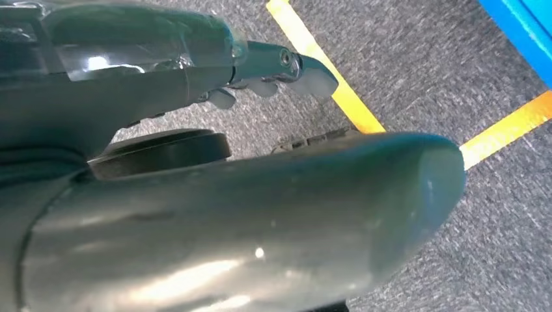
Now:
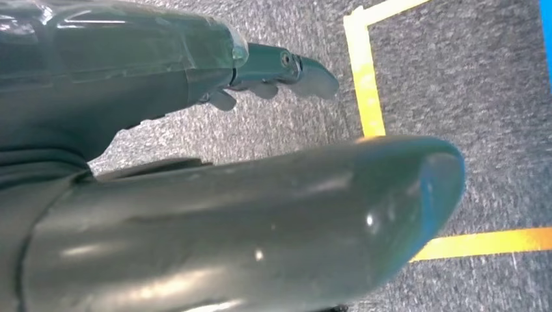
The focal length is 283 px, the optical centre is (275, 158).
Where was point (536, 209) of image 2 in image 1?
out of view
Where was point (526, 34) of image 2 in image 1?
out of view
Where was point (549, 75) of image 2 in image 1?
out of view
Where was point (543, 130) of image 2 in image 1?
out of view
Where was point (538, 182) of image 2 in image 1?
out of view
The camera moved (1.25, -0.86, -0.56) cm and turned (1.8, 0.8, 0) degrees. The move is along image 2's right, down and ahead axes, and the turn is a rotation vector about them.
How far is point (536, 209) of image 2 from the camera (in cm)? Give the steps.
Match in image 1: out of view, so can't triangulate
Estimated depth ~ 24.3 cm
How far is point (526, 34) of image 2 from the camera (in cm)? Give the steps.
Match in image 1: out of view, so can't triangulate
Estimated depth ~ 23.8 cm
